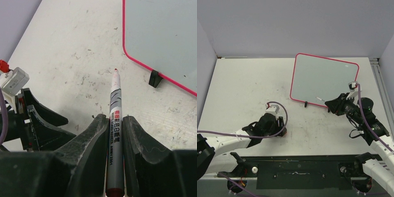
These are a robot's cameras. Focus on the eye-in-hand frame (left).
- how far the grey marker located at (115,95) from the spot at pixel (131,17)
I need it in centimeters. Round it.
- Around 25 centimeters.
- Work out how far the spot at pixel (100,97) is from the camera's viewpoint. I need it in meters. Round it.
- Its depth is about 0.45 meters.
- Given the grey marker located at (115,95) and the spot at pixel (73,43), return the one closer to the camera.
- the grey marker located at (115,95)
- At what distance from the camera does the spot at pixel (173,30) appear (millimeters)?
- About 292 millimeters from the camera.
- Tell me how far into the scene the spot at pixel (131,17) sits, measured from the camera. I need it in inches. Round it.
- Estimated at 14 inches.
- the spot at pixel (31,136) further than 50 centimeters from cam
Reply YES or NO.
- NO
